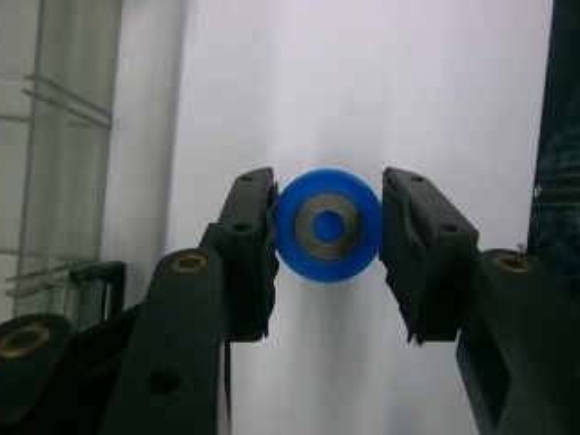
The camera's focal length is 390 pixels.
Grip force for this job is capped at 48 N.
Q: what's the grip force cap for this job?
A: 48 N
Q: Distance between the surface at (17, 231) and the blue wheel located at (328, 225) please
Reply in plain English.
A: Close to 11.5 centimetres.
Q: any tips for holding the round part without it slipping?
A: Keep the jaws centred on opposite sides of its rim and squeeze just firmly enough that it doesn't roll or slip.
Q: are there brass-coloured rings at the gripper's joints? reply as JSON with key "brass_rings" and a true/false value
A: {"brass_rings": true}
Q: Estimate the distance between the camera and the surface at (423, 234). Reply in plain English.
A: About 8.0 centimetres from the camera.
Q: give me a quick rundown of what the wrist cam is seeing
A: Two black gripper jaws are on either side of a round blue part with a grey ring on its face, above a plain white surface. There's a clear panel-like item along the left edge and something dark at the right edge.
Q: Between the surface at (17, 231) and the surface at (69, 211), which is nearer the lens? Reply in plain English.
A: The surface at (69, 211) is nearer.
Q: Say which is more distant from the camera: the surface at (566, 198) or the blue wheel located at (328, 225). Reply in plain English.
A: The surface at (566, 198), I'd say.
